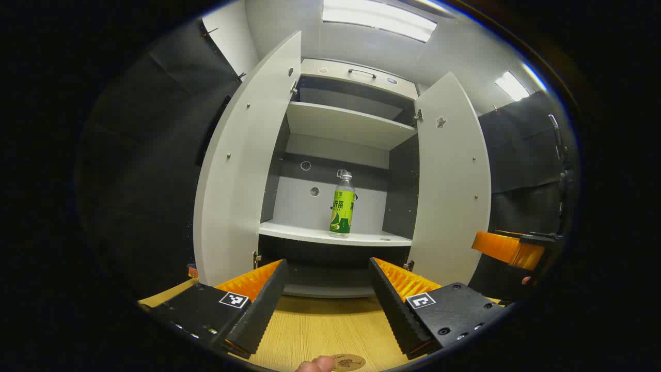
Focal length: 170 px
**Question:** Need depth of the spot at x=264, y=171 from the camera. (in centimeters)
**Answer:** 36.6

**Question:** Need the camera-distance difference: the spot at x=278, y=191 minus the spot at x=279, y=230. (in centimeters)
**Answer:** 26.1

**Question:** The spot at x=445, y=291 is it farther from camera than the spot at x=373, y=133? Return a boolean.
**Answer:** False

